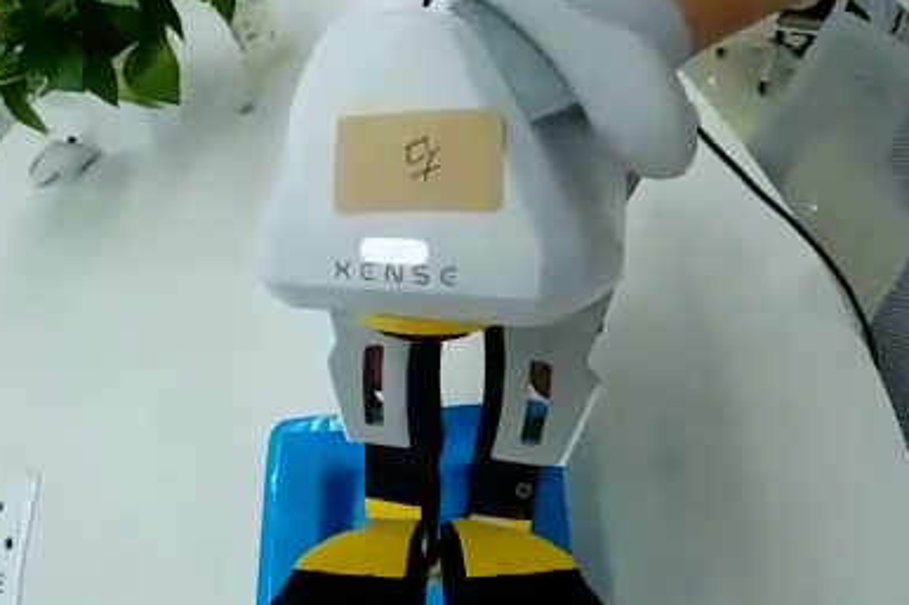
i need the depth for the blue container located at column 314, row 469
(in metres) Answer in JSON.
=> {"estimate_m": 0.224}
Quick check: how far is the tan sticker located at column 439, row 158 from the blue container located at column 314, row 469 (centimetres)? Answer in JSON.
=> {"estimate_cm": 19.5}
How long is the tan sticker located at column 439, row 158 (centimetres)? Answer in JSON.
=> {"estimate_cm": 2.5}
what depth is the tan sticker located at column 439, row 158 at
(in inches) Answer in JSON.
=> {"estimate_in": 2.7}
